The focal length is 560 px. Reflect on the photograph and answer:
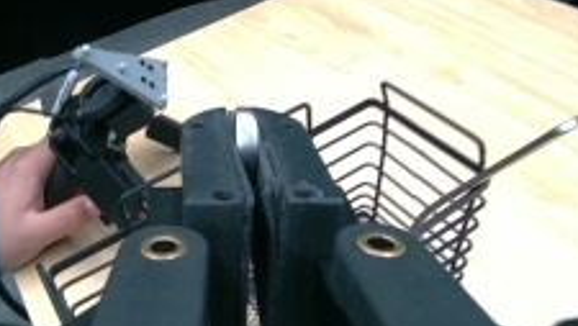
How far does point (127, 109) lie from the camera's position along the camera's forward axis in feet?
1.192

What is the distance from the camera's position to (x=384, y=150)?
1.131 feet

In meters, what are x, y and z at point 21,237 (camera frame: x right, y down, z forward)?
(-0.188, 0.054, 0.375)

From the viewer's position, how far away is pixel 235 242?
0.076 metres

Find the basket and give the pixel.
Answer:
(404, 155)

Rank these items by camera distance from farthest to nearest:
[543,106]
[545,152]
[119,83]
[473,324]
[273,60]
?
[273,60]
[543,106]
[545,152]
[119,83]
[473,324]

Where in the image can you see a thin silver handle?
(245, 139)

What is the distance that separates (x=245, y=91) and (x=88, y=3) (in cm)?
89.2

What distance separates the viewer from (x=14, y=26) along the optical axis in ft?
3.794

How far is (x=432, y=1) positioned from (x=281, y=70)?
0.203 m

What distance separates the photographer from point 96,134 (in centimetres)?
36.1

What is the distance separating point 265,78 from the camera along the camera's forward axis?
546mm

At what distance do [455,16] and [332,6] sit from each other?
129mm

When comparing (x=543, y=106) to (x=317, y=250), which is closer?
(x=317, y=250)

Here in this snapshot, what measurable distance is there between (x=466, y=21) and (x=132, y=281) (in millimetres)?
598

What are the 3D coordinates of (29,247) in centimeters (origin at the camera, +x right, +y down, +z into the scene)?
(-18.4, 6.1, 37.9)

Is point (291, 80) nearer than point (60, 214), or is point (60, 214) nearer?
point (60, 214)

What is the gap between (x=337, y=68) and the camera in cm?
55.6

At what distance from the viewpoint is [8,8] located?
112.5cm
